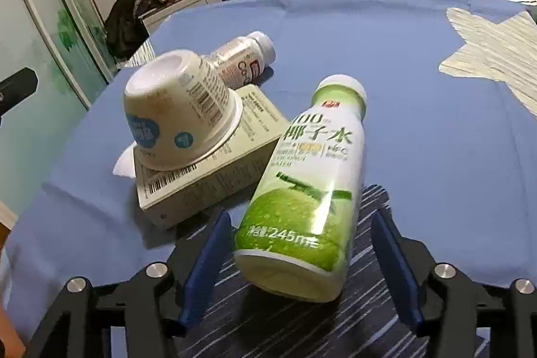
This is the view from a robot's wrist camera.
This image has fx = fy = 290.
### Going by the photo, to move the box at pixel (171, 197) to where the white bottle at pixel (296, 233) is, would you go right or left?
Right

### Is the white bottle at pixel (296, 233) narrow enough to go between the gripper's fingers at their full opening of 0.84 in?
No

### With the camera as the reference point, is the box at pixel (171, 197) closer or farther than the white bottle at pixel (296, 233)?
Farther

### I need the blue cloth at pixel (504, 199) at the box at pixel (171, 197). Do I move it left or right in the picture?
Left

